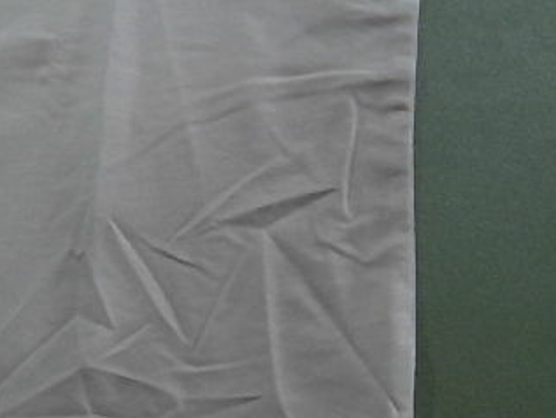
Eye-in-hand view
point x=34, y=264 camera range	28 cm
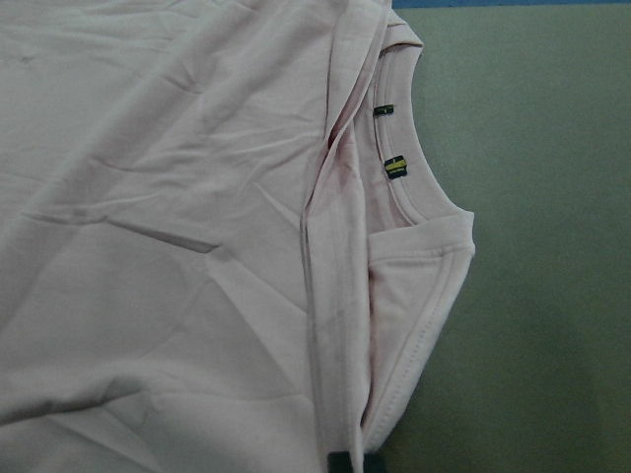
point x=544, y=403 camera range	23 cm
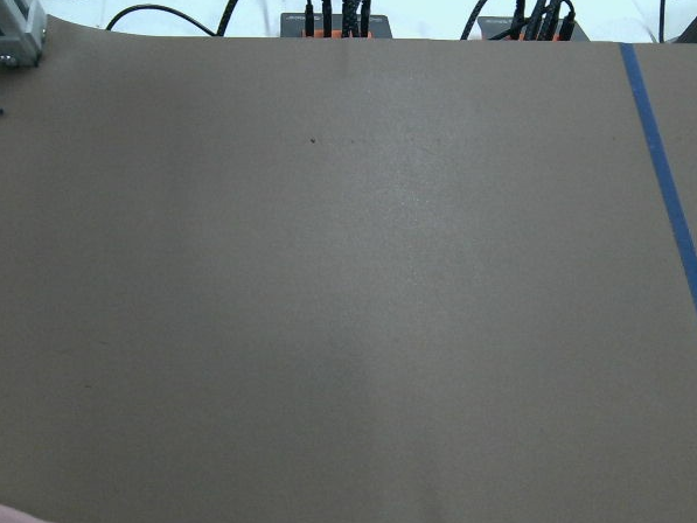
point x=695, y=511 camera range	26 cm
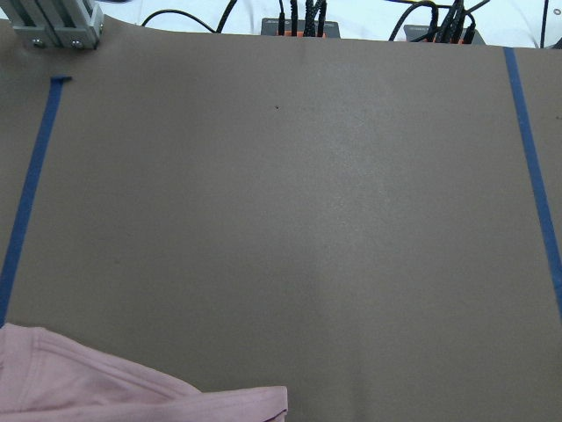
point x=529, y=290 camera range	30 cm
